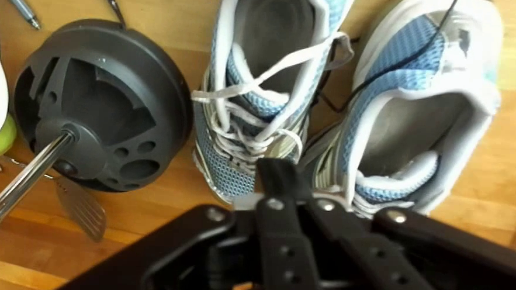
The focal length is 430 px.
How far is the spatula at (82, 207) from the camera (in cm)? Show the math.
Physical size ~ 9.7 cm
Endpoints: (53, 178), (105, 230)
Size in pixels = sqrt((105 - 53)**2 + (230 - 178)**2) = 74 px
Distance = focal length * physical size / size in pixels = 430 * 9.7 / 74 = 56.4 cm
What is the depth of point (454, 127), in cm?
27.8
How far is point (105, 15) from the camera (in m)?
0.39
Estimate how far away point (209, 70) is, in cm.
31.1
